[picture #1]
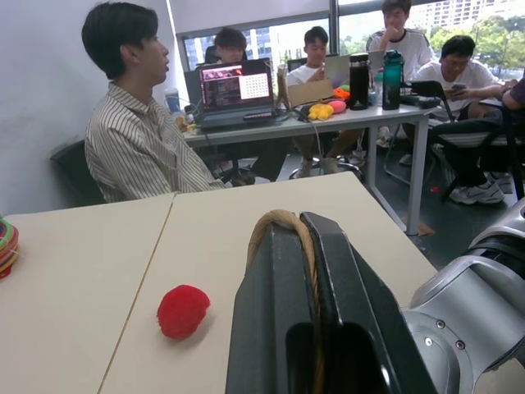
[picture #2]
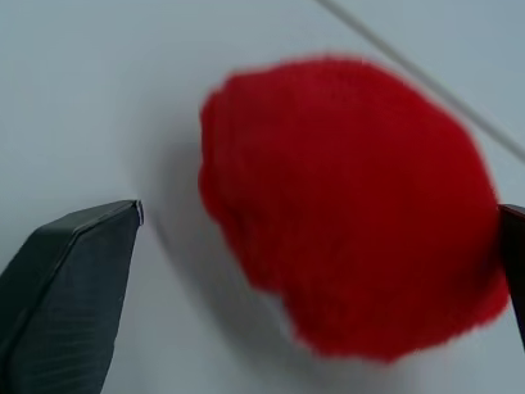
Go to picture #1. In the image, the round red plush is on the left.
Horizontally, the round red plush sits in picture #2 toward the right.
